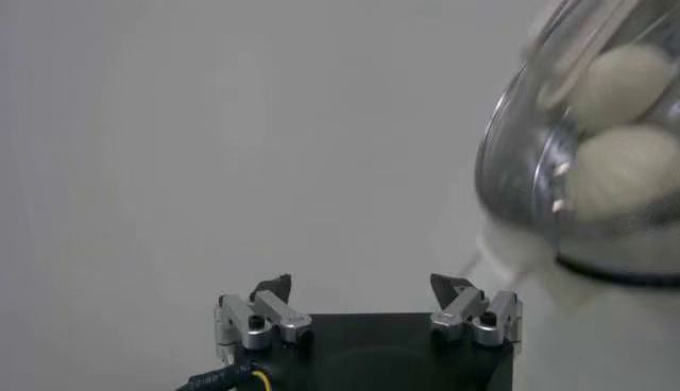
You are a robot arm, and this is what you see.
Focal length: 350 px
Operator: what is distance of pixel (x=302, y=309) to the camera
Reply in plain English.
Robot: The camera is 688 mm from pixel (x=302, y=309).
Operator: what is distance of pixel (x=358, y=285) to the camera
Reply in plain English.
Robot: The camera is 671 mm from pixel (x=358, y=285).
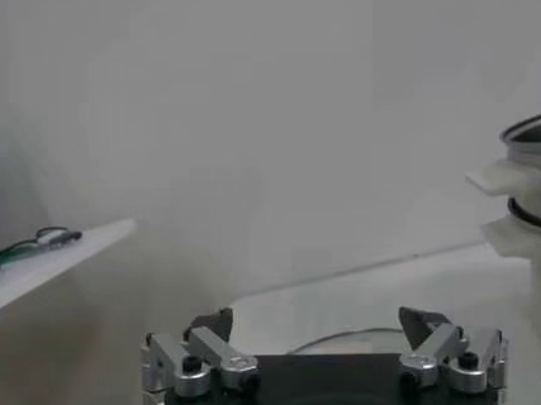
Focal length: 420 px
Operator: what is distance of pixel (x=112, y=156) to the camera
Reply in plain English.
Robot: The camera is 784 mm from pixel (x=112, y=156).
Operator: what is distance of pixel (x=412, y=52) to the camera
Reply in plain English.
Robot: The camera is 664 mm from pixel (x=412, y=52).
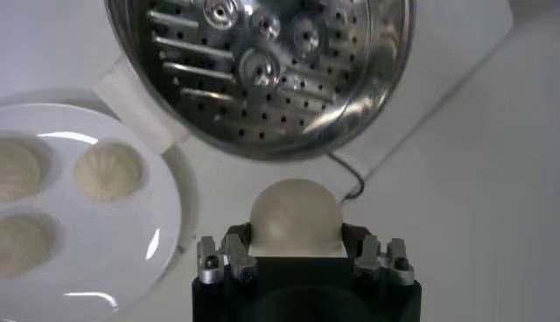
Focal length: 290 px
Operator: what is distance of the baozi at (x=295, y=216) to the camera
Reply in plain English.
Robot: The camera is 212 mm from the baozi at (x=295, y=216).
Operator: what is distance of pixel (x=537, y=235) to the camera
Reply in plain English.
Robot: The camera is 794 mm from pixel (x=537, y=235).
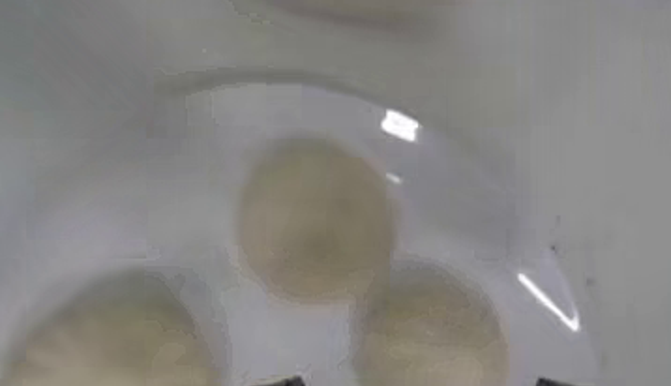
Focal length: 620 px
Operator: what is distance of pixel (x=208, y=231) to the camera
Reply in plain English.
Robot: The camera is 298 mm from pixel (x=208, y=231).
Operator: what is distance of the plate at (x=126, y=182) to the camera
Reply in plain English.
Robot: The camera is 289 mm from the plate at (x=126, y=182).
